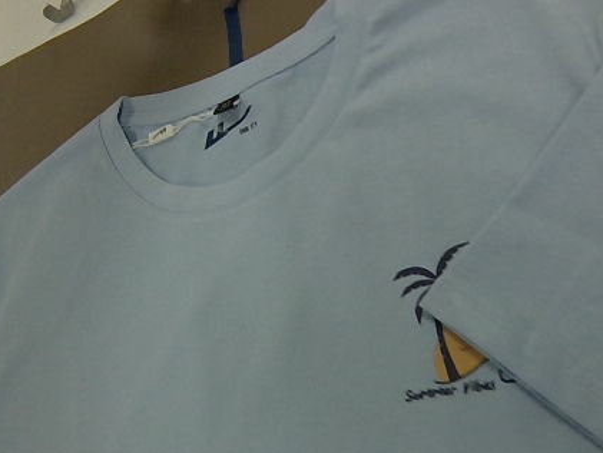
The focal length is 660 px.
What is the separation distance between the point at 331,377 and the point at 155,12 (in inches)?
11.78

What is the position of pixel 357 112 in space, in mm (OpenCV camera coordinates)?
(31, -62, 363)

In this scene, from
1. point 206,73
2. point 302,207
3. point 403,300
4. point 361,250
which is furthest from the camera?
point 206,73

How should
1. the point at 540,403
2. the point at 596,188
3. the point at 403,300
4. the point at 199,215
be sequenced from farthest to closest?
the point at 199,215, the point at 403,300, the point at 596,188, the point at 540,403

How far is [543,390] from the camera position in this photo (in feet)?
0.868

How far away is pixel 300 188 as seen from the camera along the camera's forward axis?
0.362 meters

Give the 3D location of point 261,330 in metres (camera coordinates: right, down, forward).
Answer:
(-0.021, 0.053, 0.340)

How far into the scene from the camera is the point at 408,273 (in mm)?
314

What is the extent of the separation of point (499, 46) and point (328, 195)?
116 mm

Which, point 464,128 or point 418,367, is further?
point 464,128

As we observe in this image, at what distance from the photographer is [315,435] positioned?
0.306 m

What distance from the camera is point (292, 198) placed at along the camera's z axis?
36.2 cm

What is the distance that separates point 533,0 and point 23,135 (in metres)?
0.365

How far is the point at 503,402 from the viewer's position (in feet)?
0.892

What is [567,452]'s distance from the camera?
0.833 feet

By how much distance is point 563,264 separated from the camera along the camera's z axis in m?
0.280

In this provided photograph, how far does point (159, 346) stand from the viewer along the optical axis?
36.7 centimetres

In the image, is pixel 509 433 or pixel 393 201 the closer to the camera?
pixel 509 433

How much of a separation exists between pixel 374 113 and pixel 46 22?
52.4 centimetres

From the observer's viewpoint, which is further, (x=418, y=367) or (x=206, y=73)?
(x=206, y=73)

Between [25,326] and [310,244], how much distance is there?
0.659ft

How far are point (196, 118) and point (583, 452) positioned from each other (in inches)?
11.26

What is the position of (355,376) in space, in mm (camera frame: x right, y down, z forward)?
(25, 70, 307)
